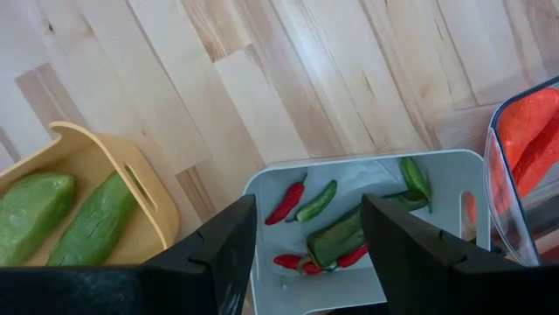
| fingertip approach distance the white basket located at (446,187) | 14.5cm |
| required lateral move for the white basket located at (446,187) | right |
